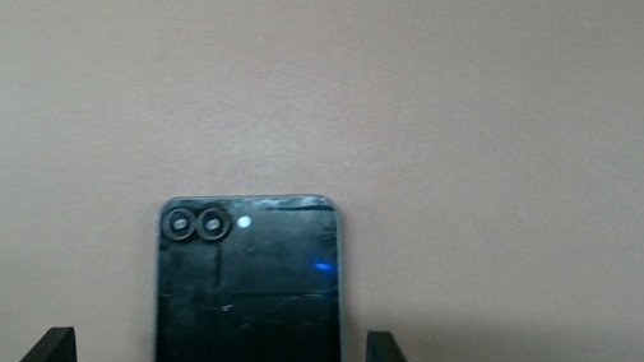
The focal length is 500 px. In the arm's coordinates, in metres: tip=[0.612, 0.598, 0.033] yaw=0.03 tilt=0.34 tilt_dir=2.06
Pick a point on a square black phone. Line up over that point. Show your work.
Square black phone: pixel (248, 315)
Spot straight below the gripper: (240, 331)
Gap right in the image ~ 0.003 m
Gap up in the image ~ 0.006 m
Image right, in the arm's axes = (cos(yaw), sin(yaw)) = (cos(0.03), sin(0.03)) = (1.000, 0.030)
Image up, in the arm's axes = (-sin(yaw), cos(yaw)) = (-0.030, 1.000)
Move = gap right * image right + gap up * image up = 0.003 * (1.000, 0.030) + 0.006 * (-0.030, 1.000) = (0.003, 0.006) m
New position = tip + move = (0.612, 0.598) + (0.003, 0.006) = (0.615, 0.604) m
Length of the move = sqrt(0.003**2 + 0.006**2) = 0.007 m
Already lined up (within 0.02 m)? 0.007 < 0.02, so yes
